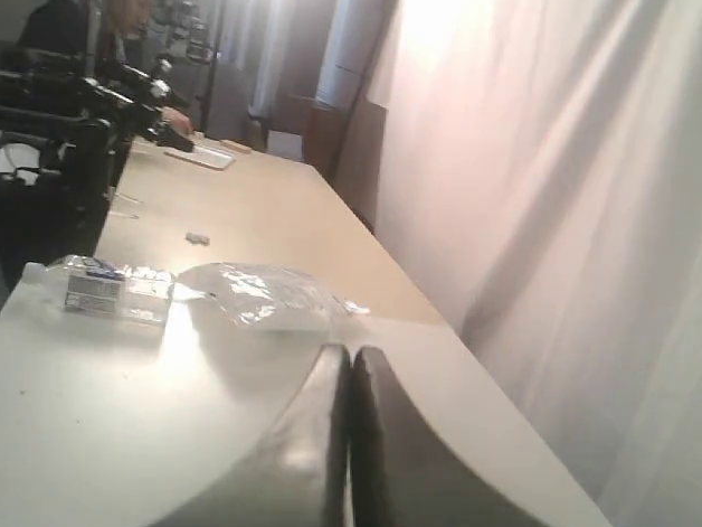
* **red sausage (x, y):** not in frame
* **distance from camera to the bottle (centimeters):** 64.0
